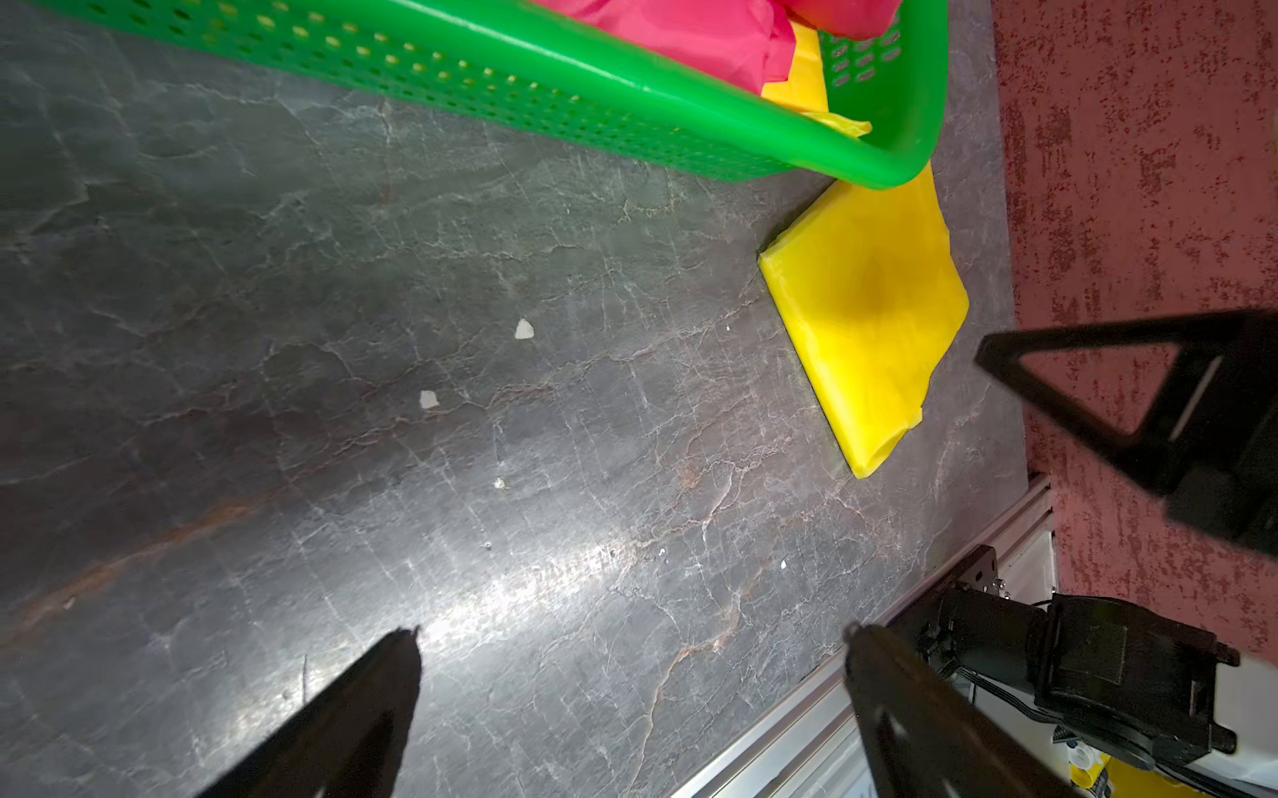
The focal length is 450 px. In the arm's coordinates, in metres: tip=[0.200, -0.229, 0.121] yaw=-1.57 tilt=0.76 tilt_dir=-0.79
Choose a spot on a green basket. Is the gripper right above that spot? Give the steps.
Green basket: pixel (503, 62)
Where the gripper would land: (485, 534)
Offset right in the image ≈ -0.024 m, after correcting for the viewing angle (in raw pixels, the point is right of the landing spot)
Offset up in the image ≈ 0.120 m
Image right, in the arm's axes = (cos(yaw), sin(yaw)) = (cos(-1.57), sin(-1.57)) = (0.001, -1.000)
Image up, in the arm's axes = (-sin(yaw), cos(yaw)) = (1.000, 0.001)
Move = offset right · image right + offset up · image up = -0.024 · (0.001, -1.000) + 0.120 · (1.000, 0.001) = (0.120, 0.024) m
New position = tip + move = (0.200, -0.229) + (0.120, 0.024) = (0.320, -0.205) m
Length of the move = √(0.120² + 0.024²) = 0.122 m
Lined up (within 0.02 m)? 0.122 ≥ 0.02, so no
